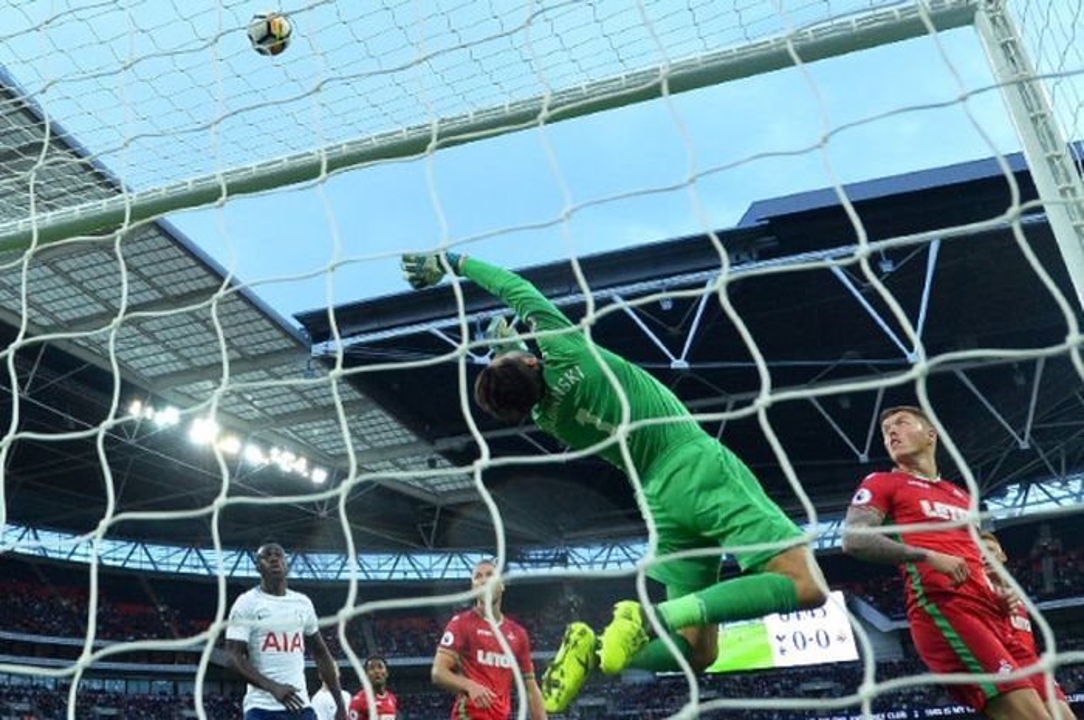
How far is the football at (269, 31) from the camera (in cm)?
396.7
